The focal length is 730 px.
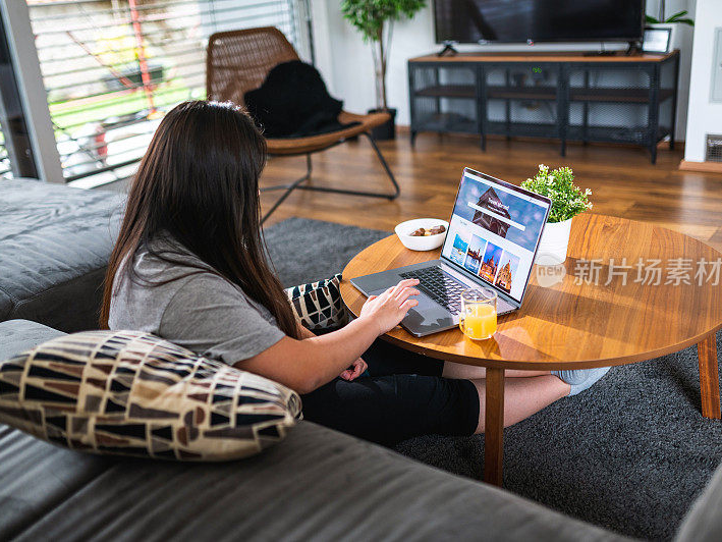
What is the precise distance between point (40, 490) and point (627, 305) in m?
1.23

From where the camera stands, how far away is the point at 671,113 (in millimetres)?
4416

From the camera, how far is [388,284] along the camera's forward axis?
1.79 metres

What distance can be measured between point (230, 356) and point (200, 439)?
0.20 m

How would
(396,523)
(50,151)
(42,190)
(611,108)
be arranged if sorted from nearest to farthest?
(396,523)
(42,190)
(50,151)
(611,108)

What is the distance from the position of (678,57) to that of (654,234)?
9.02 ft

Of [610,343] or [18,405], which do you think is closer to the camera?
[18,405]

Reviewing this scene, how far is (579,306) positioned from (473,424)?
0.36 meters

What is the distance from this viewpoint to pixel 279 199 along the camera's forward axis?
4.11m

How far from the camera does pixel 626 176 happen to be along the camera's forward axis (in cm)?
399

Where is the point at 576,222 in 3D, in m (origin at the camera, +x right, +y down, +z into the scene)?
(0.64, -0.14, 2.16)

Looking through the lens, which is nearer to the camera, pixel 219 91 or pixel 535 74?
pixel 219 91

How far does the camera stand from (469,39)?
4.85 m

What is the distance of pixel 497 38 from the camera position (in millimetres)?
4747

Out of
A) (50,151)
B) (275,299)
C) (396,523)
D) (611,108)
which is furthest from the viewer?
(611,108)

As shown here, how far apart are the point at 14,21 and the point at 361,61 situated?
2701mm

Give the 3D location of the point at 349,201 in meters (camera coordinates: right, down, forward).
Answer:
(-0.06, -0.38, 3.99)

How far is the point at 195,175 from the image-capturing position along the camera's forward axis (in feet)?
4.17

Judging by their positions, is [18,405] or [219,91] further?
[219,91]

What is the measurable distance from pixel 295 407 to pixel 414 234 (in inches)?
39.2

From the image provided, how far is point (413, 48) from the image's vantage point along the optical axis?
5.31 metres

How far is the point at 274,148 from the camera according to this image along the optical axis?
353cm

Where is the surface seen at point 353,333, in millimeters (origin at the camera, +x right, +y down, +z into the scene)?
(-14, 123, 1427)
